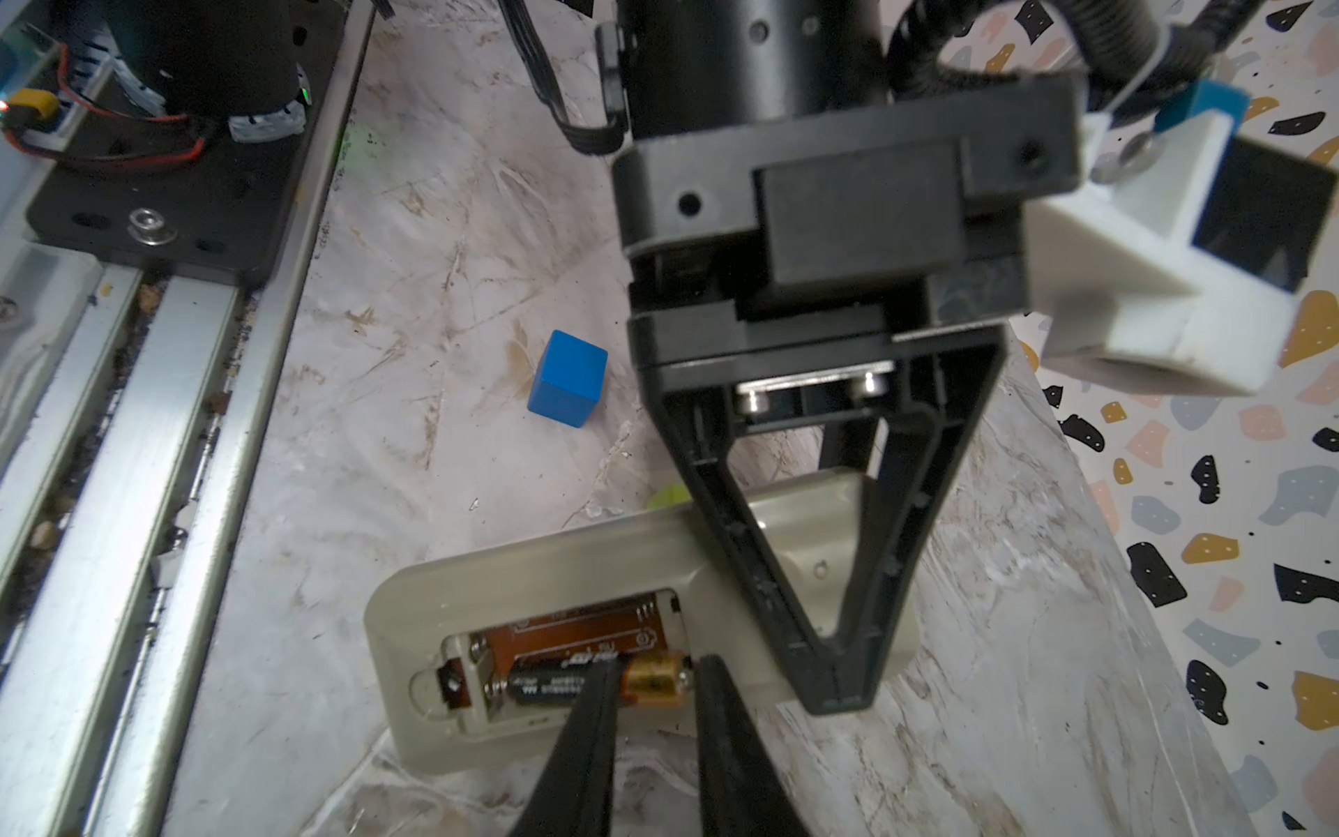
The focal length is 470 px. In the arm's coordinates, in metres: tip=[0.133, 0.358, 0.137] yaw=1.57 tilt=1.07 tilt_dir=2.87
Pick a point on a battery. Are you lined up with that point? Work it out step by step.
Battery: pixel (657, 672)
Going straight down, the gripper lands at: (631, 685)
Gap right in the picture ≈ 0.005 m
Gap up in the picture ≈ 0.002 m
Picture right, in the arm's axes = (cos(yaw), sin(yaw)) = (cos(1.57), sin(1.57)) = (0.001, 1.000)
Picture up, in the arm's axes = (-sin(yaw), cos(yaw)) = (-1.000, 0.001)
Move = gap right × picture right + gap up × picture up = 0.005 × (0.001, 1.000) + 0.002 × (-1.000, 0.001) = (-0.002, 0.005) m
New position = tip + move = (0.133, 0.358) + (-0.002, 0.005) = (0.131, 0.363) m
Distance to move = √((-0.002)² + 0.005²) = 0.005 m
Lined up (within 0.02 m)? 0.005 < 0.02, so yes
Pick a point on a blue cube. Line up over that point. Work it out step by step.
Blue cube: pixel (569, 379)
Going straight down, the gripper lands at: (631, 685)
Gap right in the picture ≈ -0.002 m
Gap up in the picture ≈ 0.125 m
Picture right, in the arm's axes = (cos(yaw), sin(yaw)) = (cos(1.57), sin(1.57)) = (0.001, 1.000)
Picture up, in the arm's axes = (-sin(yaw), cos(yaw)) = (-1.000, 0.001)
Move = gap right × picture right + gap up × picture up = -0.002 × (0.001, 1.000) + 0.125 × (-1.000, 0.001) = (-0.125, -0.002) m
New position = tip + move = (0.133, 0.358) + (-0.125, -0.002) = (0.008, 0.356) m
Distance to move = √((-0.125)² + (-0.002)²) = 0.125 m
Already lined up (within 0.02 m)? 0.125 ≥ 0.02, so no
